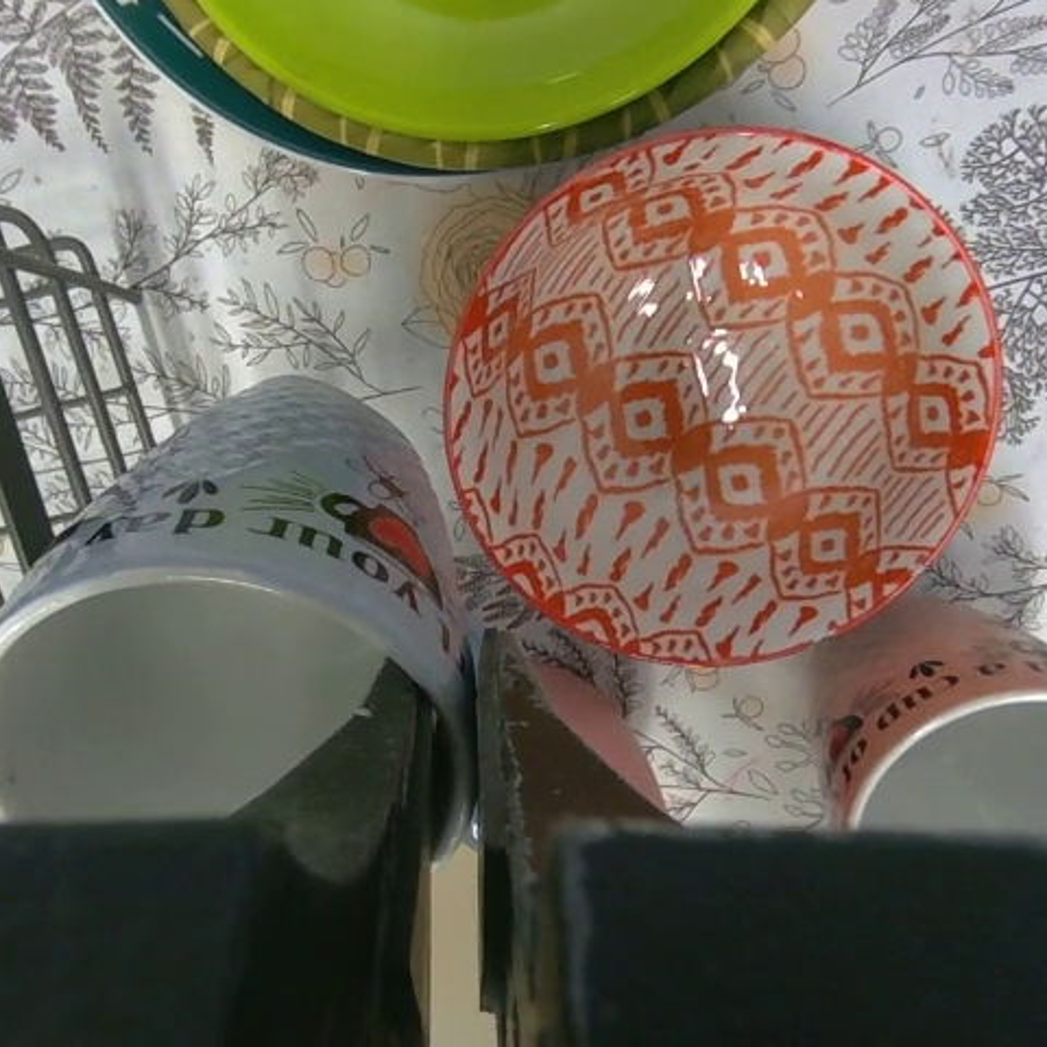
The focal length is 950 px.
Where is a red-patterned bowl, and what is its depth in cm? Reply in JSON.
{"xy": [727, 358], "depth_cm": 24.4}
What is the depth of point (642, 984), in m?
0.031
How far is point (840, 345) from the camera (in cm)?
23.1
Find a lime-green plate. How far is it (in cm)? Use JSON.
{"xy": [470, 70], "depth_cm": 19.9}
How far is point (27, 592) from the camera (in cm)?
11.2
